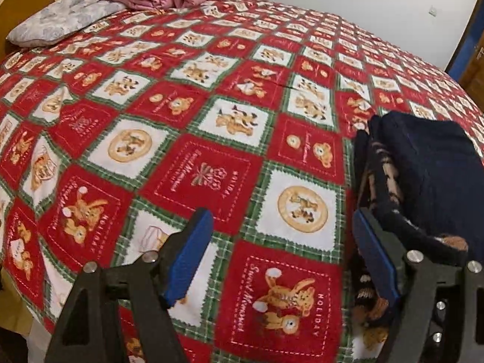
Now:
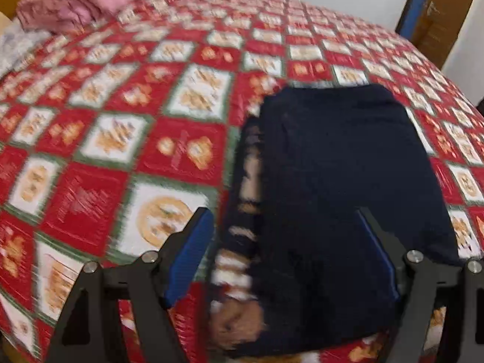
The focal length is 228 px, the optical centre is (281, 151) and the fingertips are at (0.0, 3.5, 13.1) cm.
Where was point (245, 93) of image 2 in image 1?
[347, 110]
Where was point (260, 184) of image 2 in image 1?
[398, 185]
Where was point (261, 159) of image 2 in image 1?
[393, 165]
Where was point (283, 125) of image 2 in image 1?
[408, 141]
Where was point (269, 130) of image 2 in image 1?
[396, 142]
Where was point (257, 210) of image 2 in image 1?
[399, 205]
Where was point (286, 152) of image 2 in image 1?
[418, 162]
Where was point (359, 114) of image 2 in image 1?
[446, 143]
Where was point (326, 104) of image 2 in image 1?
[423, 130]
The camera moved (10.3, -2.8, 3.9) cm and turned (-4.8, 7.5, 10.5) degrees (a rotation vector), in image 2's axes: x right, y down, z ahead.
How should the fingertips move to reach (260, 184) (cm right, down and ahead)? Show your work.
Match in image 1: (398, 185)
Lens distortion: too large to triangulate
Depth ≈ 17.0 cm
Right of the camera = (x - centre x) × depth / focal length = (260 - 281) × 17.0 / 228 = -1.6 cm
Down from the camera = (y - centre y) × depth / focal length = (184 - 151) × 17.0 / 228 = 2.5 cm
From the fingertips = (right, down, depth) - fingertips = (-1.6, 2.5, 17.0) - (0.0, 3.5, 13.1) = (-1.6, -1.0, 3.9) cm
Would the fingertips close on that exact spot? no
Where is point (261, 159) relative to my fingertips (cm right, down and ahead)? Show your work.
Match in image 1: (393, 165)
Lens distortion: too large to triangulate
Depth ≈ 18.5 cm
Right of the camera = (x - centre x) × depth / focal length = (261 - 281) × 18.5 / 228 = -1.6 cm
Down from the camera = (y - centre y) × depth / focal length = (159 - 151) × 18.5 / 228 = 0.6 cm
From the fingertips = (right, down, depth) - fingertips = (-1.6, 0.6, 18.5) - (0.0, 3.5, 13.1) = (-1.6, -2.9, 5.4) cm
Would the fingertips close on that exact spot? no
